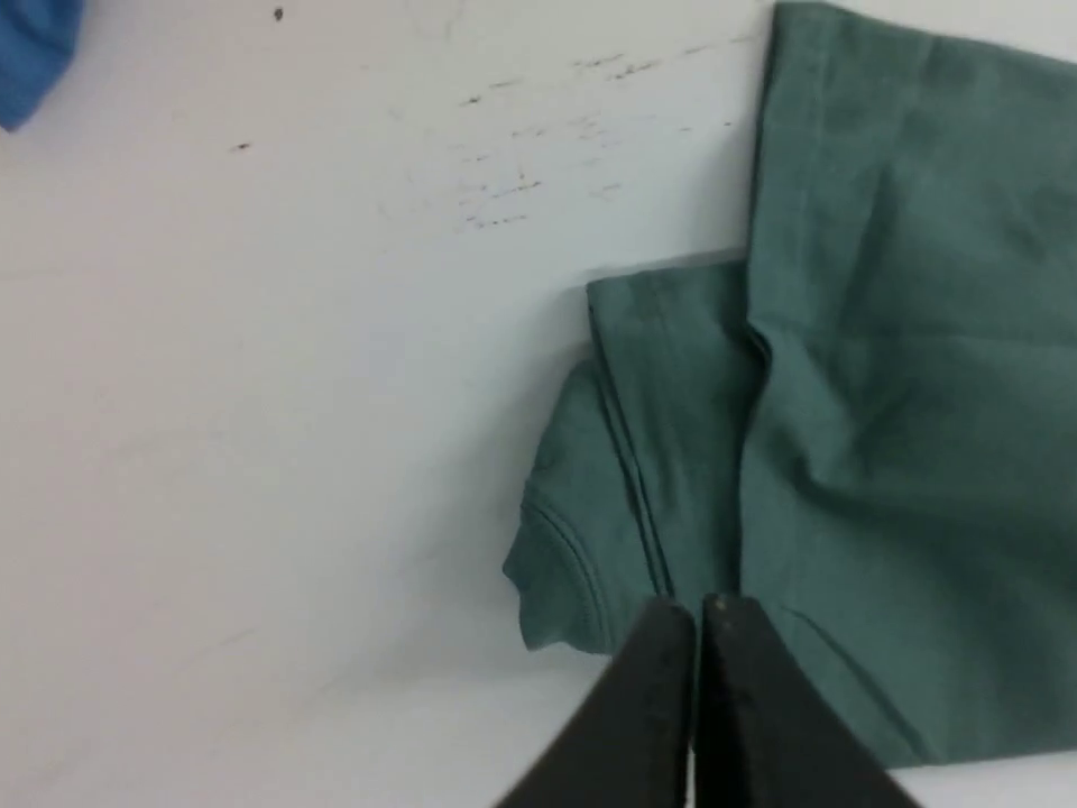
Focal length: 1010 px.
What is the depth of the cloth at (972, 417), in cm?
36.4
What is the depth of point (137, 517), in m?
0.347
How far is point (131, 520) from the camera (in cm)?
34.7
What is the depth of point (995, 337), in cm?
33.8
